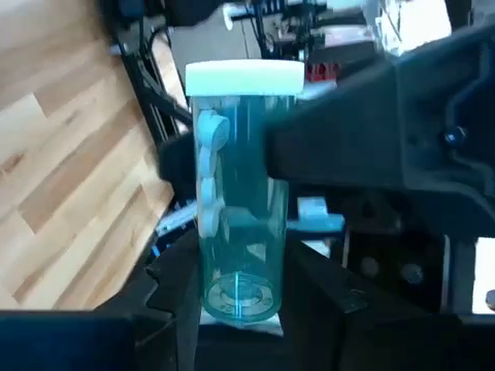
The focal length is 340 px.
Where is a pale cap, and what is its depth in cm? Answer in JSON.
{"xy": [244, 78], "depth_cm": 8.0}
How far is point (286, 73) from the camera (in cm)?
7.9
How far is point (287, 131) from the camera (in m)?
0.083
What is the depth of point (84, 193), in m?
0.466
